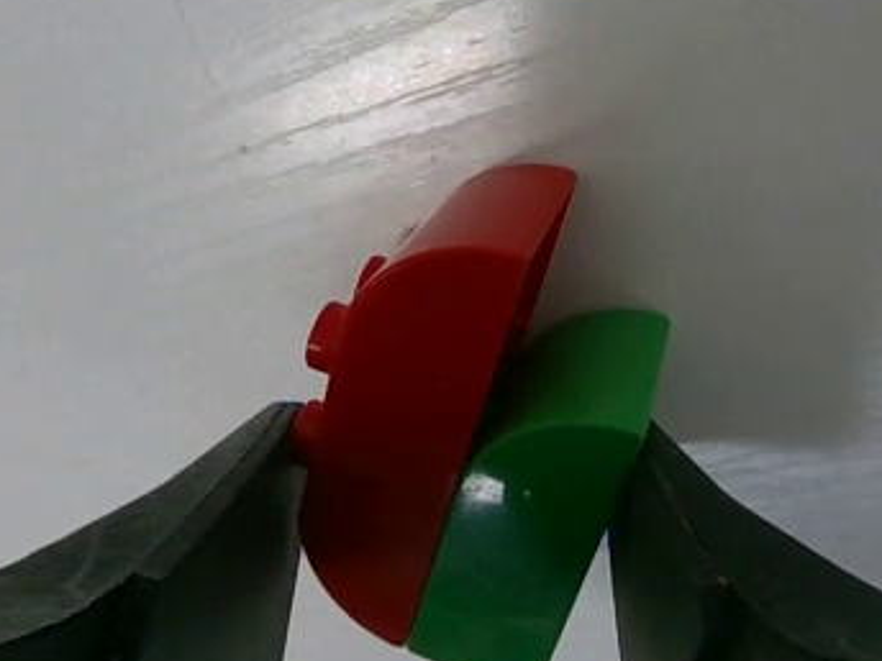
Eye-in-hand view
Question: What's the real length of the red lego at x=411, y=354, longest dimension? No need to be exact. Tell me briefly.
Answer: Maybe 6 centimetres.

Question: Find the distance between the red lego at x=411, y=354 and the camera. No need to be exact. Answer in a sentence.
Answer: That's 12 centimetres.

Question: Depth to the green lego at x=565, y=426, please. No need to be exact. Tell me briefly.
Answer: Approximately 12 centimetres.

